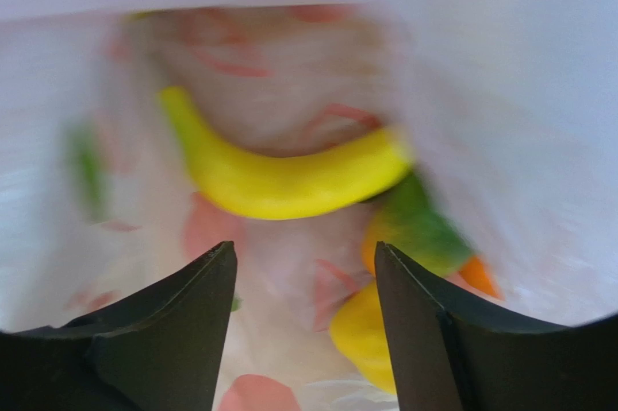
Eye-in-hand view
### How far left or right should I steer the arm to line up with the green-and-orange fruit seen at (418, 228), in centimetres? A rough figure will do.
Right 7 cm

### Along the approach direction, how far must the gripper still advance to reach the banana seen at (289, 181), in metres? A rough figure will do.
0.06 m

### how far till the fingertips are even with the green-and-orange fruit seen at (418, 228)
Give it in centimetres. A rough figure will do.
6 cm

